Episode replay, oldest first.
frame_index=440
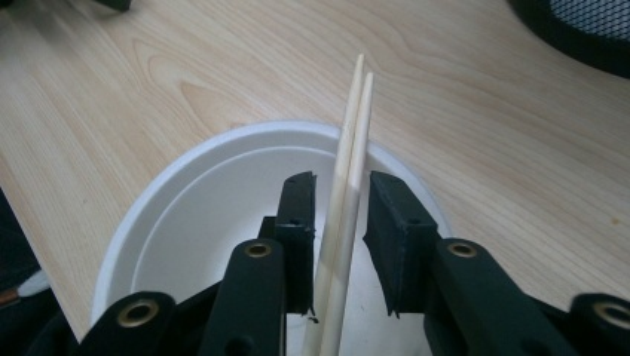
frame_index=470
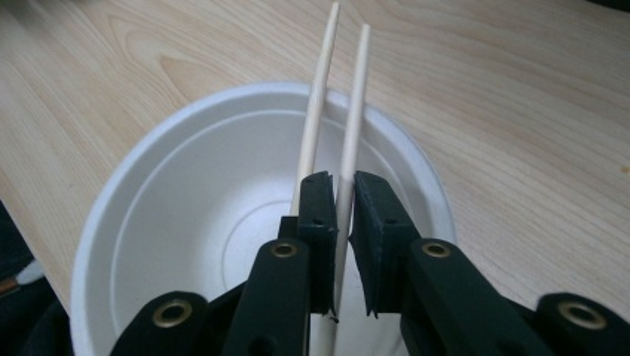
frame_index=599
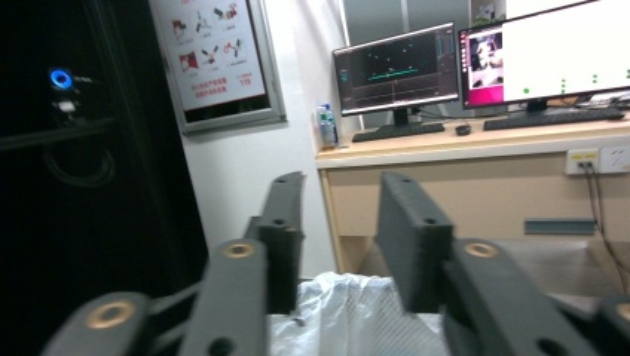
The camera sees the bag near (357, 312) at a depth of 24.1 centimetres.
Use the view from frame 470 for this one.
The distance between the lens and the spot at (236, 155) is 15.1 centimetres.
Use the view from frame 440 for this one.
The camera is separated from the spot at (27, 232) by 19.2 centimetres.
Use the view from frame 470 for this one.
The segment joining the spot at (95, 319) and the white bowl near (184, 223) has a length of 5.0 centimetres.
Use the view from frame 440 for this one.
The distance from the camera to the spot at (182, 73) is 23.2 centimetres.
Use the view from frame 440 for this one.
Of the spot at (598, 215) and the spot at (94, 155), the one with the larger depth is the spot at (94, 155).
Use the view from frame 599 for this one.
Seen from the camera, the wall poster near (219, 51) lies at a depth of 150.4 centimetres.
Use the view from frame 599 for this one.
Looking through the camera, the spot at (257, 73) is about 146.3 centimetres away.
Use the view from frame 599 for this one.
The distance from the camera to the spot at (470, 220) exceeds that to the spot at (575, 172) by 21.2 centimetres.
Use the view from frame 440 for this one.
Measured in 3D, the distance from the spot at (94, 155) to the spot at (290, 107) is 13.2 centimetres.
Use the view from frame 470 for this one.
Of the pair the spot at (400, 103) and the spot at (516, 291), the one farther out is the spot at (400, 103).
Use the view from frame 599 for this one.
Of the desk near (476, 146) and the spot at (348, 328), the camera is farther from the desk near (476, 146).
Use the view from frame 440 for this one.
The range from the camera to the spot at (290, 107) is 20.5 centimetres.
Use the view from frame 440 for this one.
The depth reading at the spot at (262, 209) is 16.8 centimetres.
